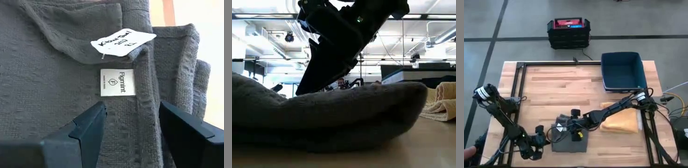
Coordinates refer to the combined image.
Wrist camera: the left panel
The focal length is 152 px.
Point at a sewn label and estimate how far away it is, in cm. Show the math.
Position in the image: (118, 82)
Edge pixels: (100, 82), (134, 81)
Span in pixels = sqrt((134 - 100)^2 + (82 - 81)^2) = 34 px
True span ≈ 3.4 cm
Depth = focal length * true span / span in pixels = 152 * 3.4 / 34 = 15.2 cm
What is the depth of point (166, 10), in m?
0.190
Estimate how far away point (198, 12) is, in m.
0.193
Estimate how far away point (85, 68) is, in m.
0.159
